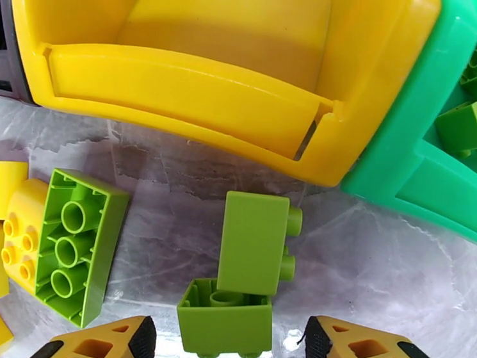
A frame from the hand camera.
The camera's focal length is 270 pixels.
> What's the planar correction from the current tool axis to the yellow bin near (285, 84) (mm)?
Right 13 mm and up 81 mm
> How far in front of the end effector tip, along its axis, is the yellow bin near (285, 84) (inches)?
0.5 in
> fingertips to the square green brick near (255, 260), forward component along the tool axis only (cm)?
0.5 cm
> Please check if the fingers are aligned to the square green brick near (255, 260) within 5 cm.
Yes
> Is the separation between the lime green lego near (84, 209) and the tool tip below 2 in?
No
